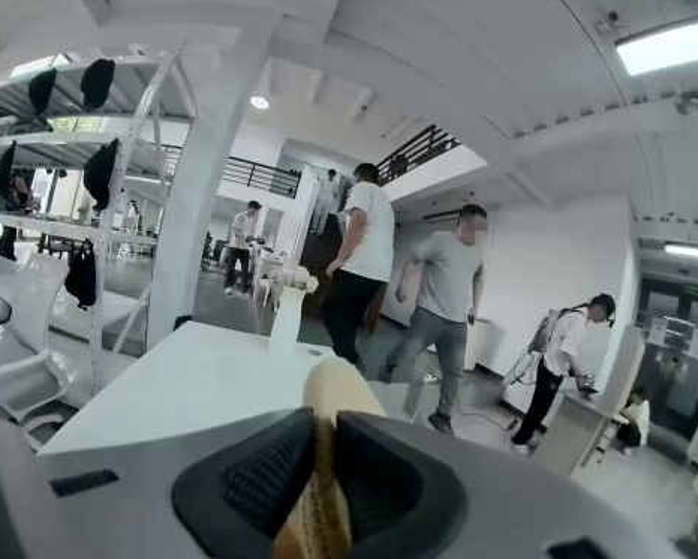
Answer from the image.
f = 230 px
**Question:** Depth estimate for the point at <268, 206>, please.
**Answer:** The distance from the camera to the point at <268, 206> is 595.6 cm.

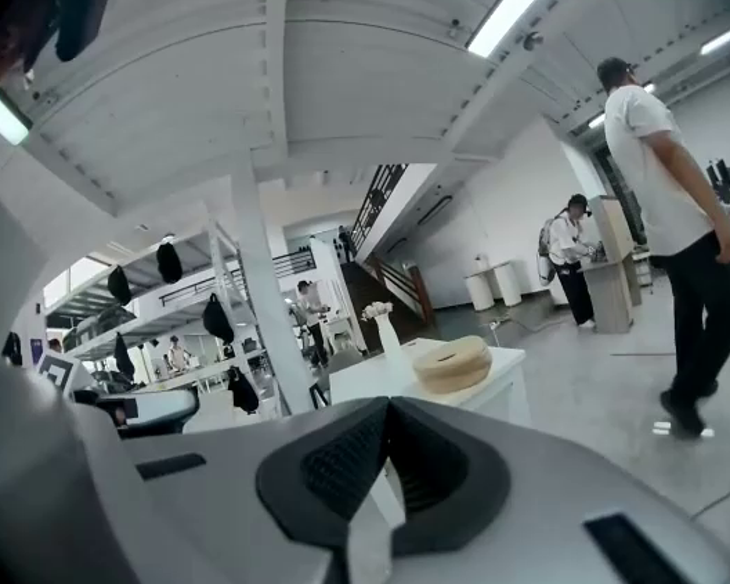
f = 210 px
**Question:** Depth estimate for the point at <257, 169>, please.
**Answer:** The distance from the camera to the point at <257, 169> is 175.9 cm.

